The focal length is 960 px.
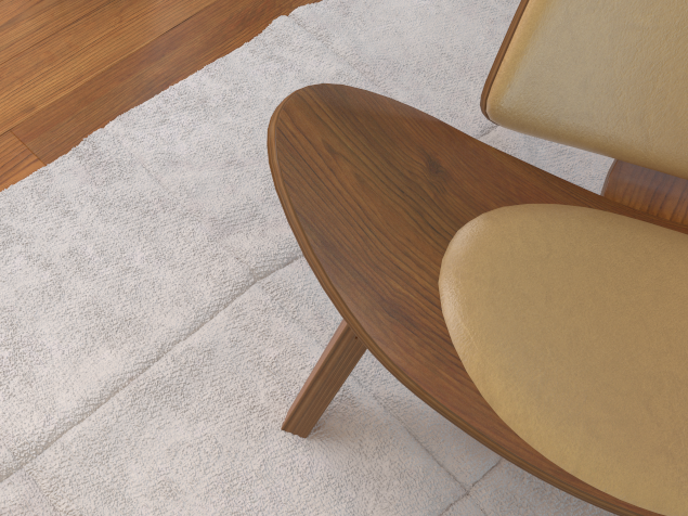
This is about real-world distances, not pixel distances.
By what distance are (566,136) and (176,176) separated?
2.14 feet

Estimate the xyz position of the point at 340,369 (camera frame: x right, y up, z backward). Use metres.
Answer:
(-0.01, -0.14, -1.23)

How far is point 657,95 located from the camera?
1265 millimetres

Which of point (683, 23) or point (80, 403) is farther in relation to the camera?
point (80, 403)

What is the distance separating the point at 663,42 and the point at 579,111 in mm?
131

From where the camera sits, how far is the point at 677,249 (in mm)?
1269

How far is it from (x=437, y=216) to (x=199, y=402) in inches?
18.9

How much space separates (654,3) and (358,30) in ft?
2.37

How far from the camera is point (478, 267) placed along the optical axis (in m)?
1.10

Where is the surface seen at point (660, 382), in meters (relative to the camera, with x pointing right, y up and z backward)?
(0.34, -0.13, -1.09)

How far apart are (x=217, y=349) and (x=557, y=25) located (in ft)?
2.17

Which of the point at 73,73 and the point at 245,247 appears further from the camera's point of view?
the point at 73,73

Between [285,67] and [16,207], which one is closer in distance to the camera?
[16,207]

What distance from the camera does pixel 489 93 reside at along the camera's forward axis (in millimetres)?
1251

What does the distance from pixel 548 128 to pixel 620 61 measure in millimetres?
121

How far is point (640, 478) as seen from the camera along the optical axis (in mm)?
1004

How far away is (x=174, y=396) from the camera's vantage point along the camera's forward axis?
1.39 m

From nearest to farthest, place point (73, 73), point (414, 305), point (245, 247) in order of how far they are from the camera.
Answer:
point (414, 305) → point (245, 247) → point (73, 73)

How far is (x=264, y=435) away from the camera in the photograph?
1.37 meters

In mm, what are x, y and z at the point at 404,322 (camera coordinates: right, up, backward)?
(63, -67, -1019)

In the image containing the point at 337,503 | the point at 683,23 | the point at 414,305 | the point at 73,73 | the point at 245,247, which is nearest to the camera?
the point at 414,305

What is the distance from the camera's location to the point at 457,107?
173 cm

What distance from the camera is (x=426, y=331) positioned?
1.03 metres
